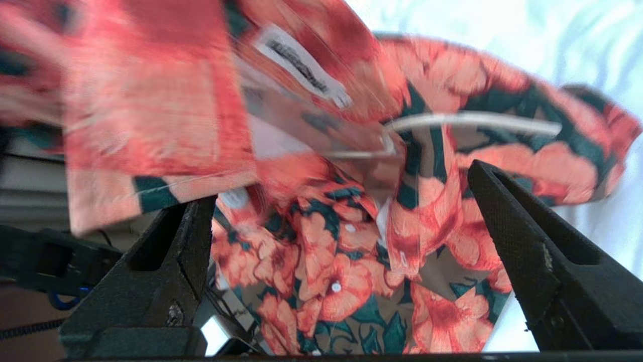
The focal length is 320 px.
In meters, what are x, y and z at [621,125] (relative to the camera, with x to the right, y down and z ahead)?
(0.282, -0.054, 0.301)

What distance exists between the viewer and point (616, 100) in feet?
1.052

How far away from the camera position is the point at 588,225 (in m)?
0.302

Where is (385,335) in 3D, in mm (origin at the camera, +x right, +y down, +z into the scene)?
(77, 186, 393)

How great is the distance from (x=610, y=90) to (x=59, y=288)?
69.5 centimetres

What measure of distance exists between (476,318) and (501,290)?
4.0 cm

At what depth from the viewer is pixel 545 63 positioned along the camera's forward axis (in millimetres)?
364

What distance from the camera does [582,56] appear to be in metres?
0.343

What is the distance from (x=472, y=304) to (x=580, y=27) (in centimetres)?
32.4

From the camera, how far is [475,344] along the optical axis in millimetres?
340

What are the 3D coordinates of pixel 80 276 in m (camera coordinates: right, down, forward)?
(-0.327, 0.127, 0.434)

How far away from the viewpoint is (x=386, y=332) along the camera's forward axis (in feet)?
1.290

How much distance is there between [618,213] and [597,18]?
0.209 metres

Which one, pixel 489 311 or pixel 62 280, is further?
pixel 62 280

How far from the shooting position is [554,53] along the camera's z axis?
36.0cm

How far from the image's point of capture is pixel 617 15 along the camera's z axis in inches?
12.98

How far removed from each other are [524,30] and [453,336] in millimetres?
364

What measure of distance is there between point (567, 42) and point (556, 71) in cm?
3.2

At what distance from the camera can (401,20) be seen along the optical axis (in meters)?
0.454
